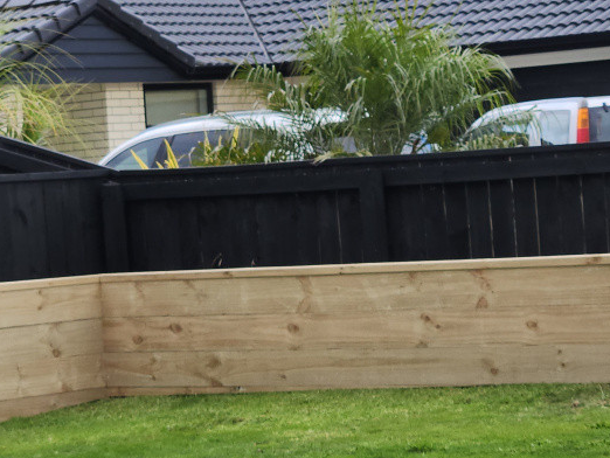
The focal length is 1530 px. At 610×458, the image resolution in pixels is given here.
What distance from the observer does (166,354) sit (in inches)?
422

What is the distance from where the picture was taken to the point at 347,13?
11990 mm

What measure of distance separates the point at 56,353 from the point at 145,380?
0.69m

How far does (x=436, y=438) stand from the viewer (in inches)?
327

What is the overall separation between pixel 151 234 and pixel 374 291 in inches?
72.6

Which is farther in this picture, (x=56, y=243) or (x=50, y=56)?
(x=50, y=56)

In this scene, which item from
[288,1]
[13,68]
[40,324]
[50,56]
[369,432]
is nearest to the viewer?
[369,432]

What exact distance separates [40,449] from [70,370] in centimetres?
165

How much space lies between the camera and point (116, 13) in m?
20.2

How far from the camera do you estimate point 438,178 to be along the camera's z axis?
410 inches

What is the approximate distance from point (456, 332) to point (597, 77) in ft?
35.9

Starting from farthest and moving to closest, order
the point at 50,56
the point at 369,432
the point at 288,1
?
the point at 288,1 → the point at 50,56 → the point at 369,432

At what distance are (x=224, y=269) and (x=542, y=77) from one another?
36.0ft

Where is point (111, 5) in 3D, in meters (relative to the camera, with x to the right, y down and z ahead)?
(-2.54, -2.94, 20.10)

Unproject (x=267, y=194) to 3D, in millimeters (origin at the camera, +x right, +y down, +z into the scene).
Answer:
(-268, -243, 10769)

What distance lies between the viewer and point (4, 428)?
9826 millimetres

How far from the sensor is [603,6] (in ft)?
66.7

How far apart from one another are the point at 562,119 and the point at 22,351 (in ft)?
25.5

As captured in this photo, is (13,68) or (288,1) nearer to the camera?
(13,68)

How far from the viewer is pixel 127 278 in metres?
10.9

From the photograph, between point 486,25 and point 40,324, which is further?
point 486,25

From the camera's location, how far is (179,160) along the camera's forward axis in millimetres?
15380

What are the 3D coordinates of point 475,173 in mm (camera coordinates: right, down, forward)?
(1146, -374, 10315)
